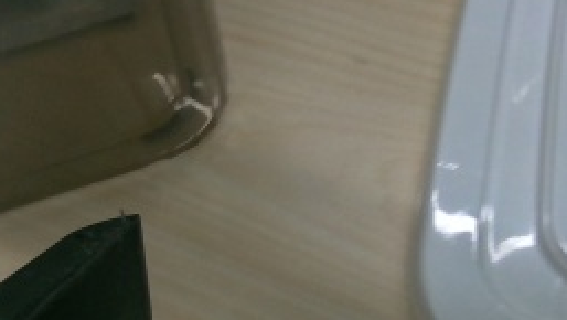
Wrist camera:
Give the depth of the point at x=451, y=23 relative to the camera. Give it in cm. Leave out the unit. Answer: 19.2
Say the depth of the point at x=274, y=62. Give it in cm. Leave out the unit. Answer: 19.1
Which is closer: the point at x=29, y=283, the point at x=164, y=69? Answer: point at x=29, y=283
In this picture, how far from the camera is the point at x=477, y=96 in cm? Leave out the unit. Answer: 15.9
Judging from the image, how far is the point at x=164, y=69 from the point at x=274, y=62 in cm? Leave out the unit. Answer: 4.3
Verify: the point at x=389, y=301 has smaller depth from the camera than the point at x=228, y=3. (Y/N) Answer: Y
